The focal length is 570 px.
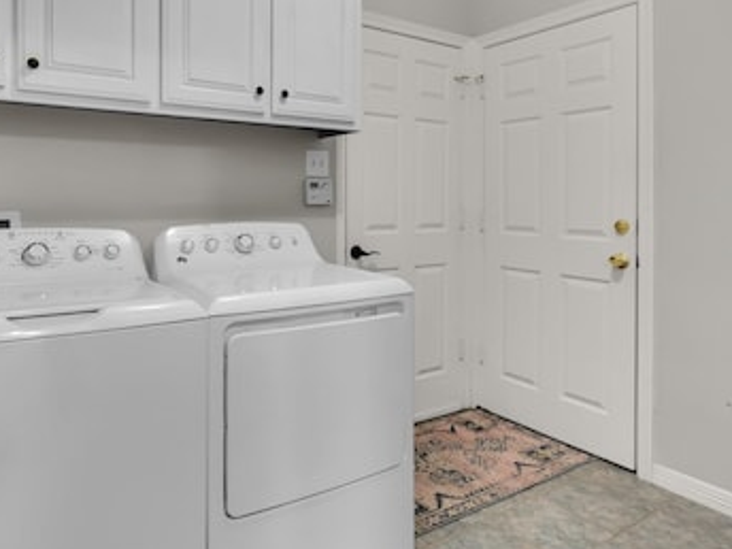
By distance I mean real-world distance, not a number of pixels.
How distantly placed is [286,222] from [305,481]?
44.1 inches

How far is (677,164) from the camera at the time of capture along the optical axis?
7.90 feet

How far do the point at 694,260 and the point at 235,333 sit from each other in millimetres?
1904

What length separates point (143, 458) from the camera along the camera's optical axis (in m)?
1.33

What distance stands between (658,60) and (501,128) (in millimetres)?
804

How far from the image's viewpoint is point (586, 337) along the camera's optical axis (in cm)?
278

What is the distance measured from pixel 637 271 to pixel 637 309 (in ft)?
0.54

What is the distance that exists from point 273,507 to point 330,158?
1.53 metres

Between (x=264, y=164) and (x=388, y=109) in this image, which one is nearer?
(x=264, y=164)

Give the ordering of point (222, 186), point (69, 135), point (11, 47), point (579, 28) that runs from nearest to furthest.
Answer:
point (11, 47) < point (69, 135) < point (222, 186) < point (579, 28)

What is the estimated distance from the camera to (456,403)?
327 cm

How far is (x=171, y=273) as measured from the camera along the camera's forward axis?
1883 mm

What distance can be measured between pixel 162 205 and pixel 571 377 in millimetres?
2043

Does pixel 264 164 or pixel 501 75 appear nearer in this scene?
pixel 264 164

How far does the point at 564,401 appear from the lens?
9.51ft

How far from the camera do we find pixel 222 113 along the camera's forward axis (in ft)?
6.14

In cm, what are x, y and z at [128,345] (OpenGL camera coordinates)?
(-56, -16, -129)

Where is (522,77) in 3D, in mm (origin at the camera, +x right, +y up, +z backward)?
(787, 1023, -2894)

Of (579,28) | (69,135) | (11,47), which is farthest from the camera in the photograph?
(579,28)

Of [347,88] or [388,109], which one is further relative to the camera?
[388,109]

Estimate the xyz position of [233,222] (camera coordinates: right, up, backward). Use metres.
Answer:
(-0.54, 0.22, -2.20)

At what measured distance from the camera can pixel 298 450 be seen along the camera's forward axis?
1590mm

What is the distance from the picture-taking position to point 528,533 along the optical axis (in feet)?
7.18
